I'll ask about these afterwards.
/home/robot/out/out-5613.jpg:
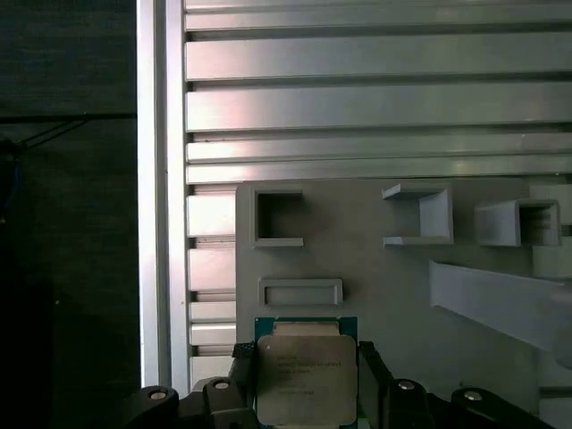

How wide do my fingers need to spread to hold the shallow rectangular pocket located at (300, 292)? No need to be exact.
Approximately 2 centimeters.

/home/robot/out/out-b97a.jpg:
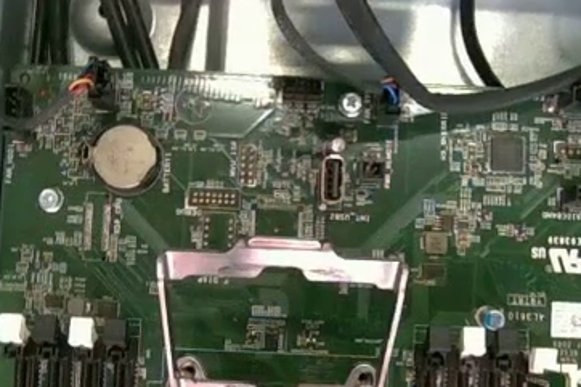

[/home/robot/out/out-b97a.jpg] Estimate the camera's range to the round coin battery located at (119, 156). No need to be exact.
Approximately 20 centimeters.

